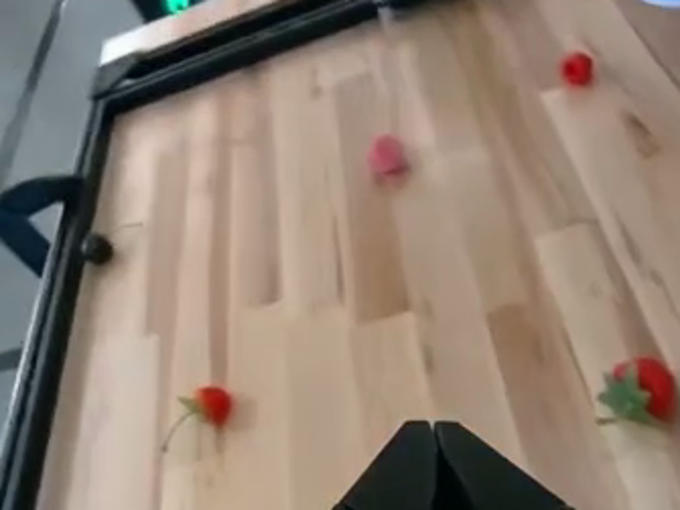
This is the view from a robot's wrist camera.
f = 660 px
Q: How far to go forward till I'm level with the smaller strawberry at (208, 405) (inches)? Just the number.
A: 11.3
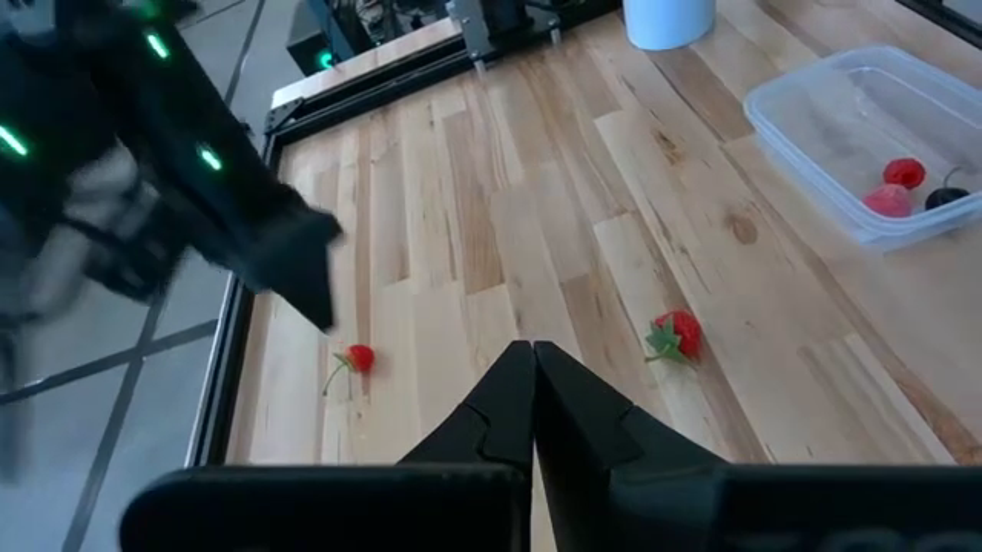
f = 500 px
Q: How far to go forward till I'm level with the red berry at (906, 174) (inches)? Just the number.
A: 11.0
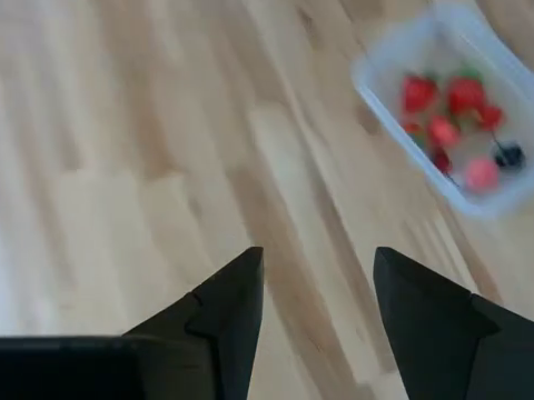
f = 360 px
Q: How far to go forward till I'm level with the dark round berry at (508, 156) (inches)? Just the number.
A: 9.0
